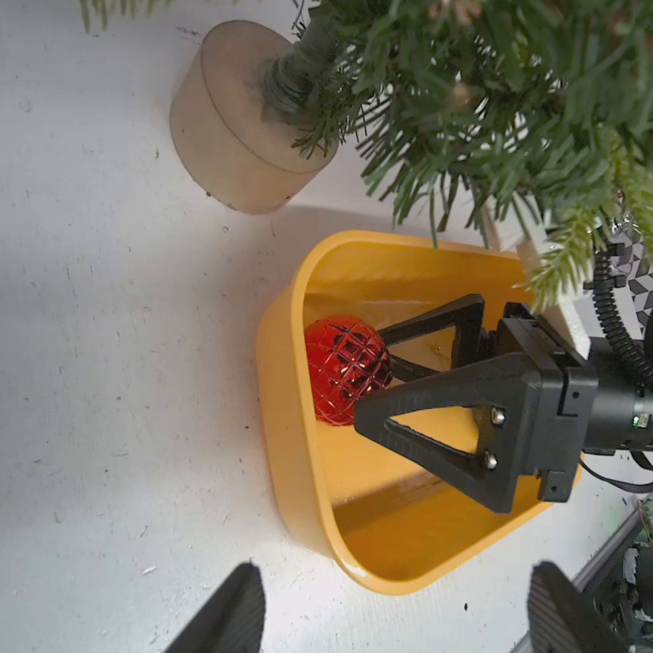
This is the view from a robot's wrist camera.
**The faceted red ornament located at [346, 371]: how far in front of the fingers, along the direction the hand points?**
5.1 inches

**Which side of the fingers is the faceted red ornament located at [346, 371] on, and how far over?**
0.3 inches left

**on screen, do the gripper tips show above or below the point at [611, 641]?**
above

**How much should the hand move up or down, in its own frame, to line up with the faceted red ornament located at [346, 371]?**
1.5 inches down

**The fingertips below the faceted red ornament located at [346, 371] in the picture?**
yes

